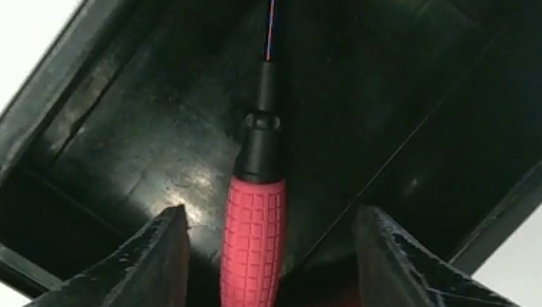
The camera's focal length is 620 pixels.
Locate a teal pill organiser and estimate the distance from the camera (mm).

This image doesn't seem to have a teal pill organiser in it.

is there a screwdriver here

yes

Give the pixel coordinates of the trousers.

This photo doesn't show any trousers.

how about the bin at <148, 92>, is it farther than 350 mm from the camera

no

